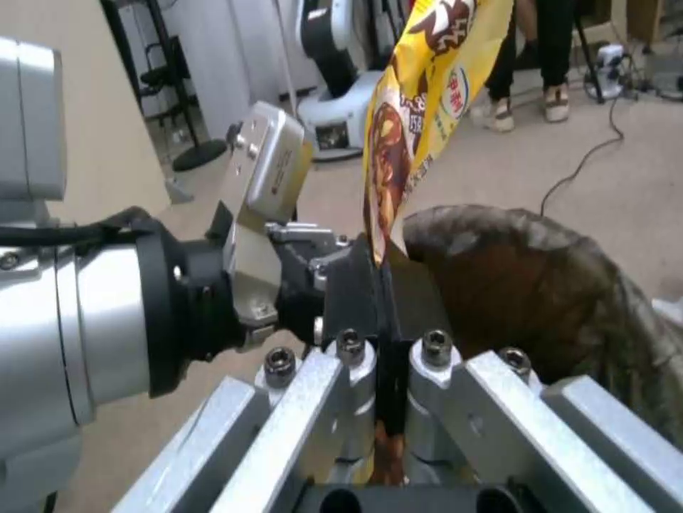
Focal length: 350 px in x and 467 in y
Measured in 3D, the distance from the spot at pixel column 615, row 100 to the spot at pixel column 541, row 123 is 1.1ft.
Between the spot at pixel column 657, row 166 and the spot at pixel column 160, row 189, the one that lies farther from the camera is the spot at pixel column 160, row 189.
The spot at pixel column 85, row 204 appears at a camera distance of 5.3ft.
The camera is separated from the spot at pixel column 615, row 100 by 5.3ft.
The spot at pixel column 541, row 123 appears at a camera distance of 5.5ft.
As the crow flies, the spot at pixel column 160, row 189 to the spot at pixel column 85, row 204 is 1.4ft.
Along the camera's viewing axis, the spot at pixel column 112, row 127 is 5.6ft out.
